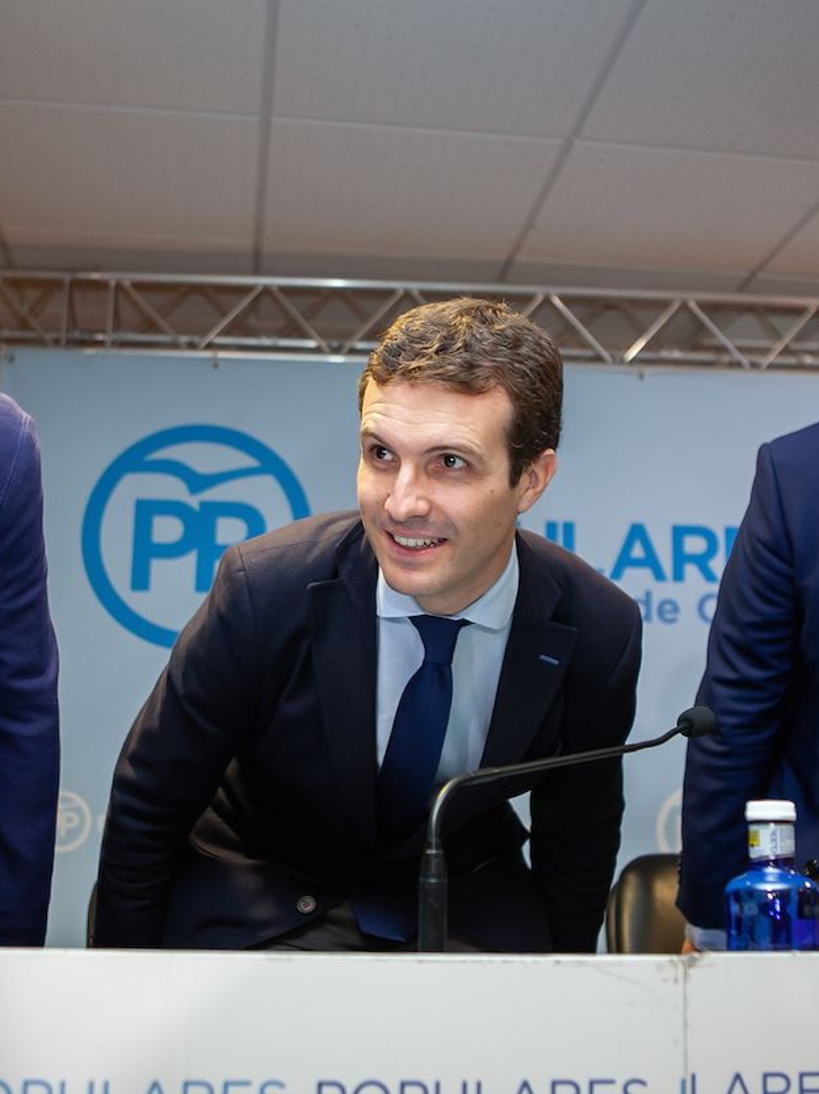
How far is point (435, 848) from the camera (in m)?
1.517
